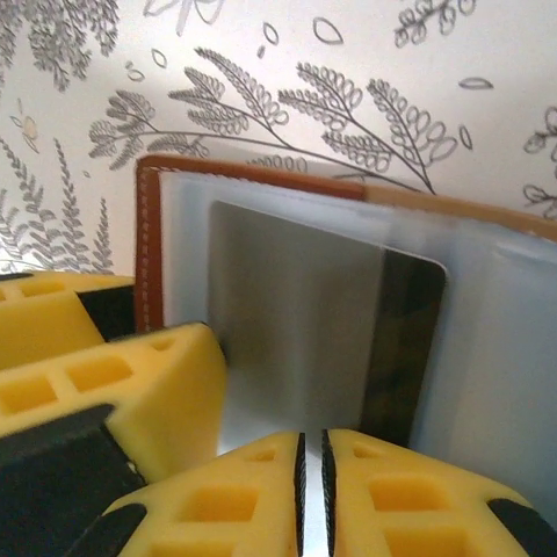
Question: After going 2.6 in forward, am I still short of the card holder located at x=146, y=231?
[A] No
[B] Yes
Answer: A

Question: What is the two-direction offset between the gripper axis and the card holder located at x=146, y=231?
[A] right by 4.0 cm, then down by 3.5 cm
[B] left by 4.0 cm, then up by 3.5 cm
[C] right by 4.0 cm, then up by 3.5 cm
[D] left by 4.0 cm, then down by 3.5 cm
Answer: B

